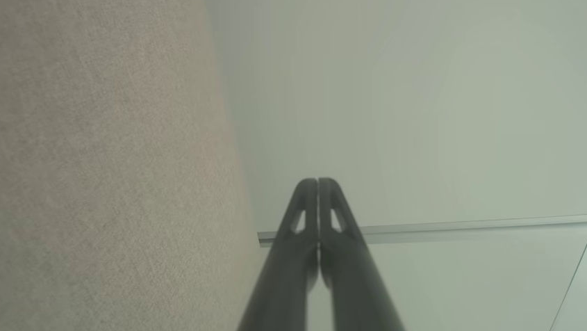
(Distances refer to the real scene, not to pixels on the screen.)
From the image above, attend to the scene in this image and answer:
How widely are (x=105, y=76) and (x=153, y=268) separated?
13.1cm

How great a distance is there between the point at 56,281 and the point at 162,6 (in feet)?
0.662

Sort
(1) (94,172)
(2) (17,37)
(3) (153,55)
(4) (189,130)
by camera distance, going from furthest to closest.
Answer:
(4) (189,130), (3) (153,55), (1) (94,172), (2) (17,37)

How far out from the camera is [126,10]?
220 millimetres

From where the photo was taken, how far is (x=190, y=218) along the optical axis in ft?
0.988

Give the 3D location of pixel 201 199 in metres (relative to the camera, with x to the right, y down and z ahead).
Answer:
(-0.084, 0.031, 0.322)

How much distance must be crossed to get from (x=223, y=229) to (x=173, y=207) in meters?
0.110

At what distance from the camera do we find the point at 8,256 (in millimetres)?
152

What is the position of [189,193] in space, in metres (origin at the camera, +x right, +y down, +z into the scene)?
(-0.088, 0.024, 0.300)

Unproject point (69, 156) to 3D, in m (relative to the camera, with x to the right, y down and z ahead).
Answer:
(-0.113, -0.005, 0.179)

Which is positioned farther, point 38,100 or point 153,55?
point 153,55

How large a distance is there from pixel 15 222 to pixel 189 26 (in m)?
0.221

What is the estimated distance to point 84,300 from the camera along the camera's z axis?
0.629ft

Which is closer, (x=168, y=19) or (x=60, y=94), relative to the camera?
(x=60, y=94)

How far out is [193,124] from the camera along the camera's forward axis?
313mm

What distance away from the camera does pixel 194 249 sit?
308mm

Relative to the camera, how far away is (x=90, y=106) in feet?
0.630

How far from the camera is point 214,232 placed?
349 mm

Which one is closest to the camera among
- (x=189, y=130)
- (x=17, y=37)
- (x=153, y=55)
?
(x=17, y=37)

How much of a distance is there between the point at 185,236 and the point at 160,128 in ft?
0.299

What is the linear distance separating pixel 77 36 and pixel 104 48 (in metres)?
0.021

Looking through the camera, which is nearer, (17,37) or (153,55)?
(17,37)

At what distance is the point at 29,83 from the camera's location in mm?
157
